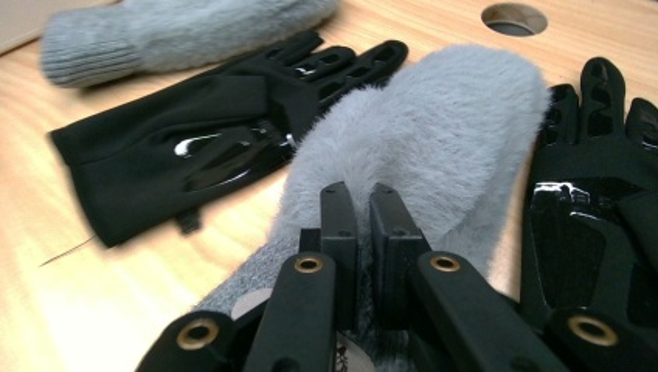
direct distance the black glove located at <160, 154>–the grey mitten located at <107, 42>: 10 centimeters
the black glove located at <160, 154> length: 22 centimeters
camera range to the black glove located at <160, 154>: 19 centimeters
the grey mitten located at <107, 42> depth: 23 centimeters
